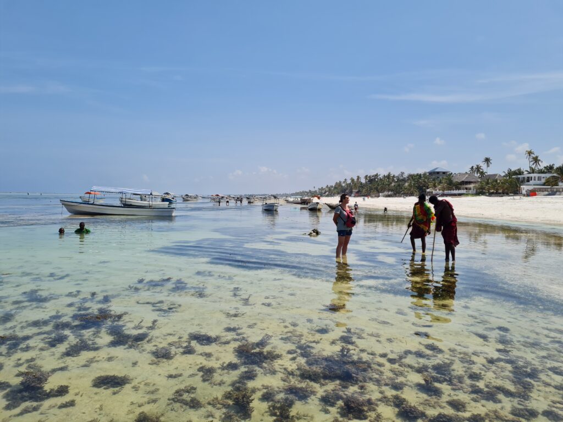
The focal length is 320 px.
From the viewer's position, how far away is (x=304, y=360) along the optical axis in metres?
4.17

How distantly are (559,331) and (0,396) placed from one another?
7.73 m

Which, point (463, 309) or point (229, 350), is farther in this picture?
point (463, 309)

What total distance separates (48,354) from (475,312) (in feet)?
23.0

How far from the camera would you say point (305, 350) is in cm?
445

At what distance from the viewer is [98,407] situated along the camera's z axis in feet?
10.6

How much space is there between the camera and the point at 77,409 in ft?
10.5

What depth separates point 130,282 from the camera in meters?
8.15

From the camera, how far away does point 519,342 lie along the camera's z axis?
4766mm

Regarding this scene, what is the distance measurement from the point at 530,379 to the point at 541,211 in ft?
140

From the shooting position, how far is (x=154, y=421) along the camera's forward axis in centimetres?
301

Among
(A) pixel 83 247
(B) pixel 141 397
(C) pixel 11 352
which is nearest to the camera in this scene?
(B) pixel 141 397

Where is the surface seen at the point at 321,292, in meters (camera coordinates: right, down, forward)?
(0.92, 1.88, 7.37)

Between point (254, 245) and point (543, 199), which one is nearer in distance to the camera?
point (254, 245)

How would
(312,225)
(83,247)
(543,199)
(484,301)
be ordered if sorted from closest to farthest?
(484,301), (83,247), (312,225), (543,199)

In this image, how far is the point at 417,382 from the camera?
369 centimetres

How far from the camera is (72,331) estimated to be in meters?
5.07

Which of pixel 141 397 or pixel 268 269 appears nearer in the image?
pixel 141 397

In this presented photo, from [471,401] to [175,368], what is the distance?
3.38m

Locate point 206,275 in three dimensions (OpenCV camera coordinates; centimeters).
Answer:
(-214, 184, 906)

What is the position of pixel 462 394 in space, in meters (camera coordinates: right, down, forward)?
(1.97, 2.00, 3.46)

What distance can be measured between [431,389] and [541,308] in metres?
4.42

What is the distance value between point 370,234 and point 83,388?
1875 centimetres
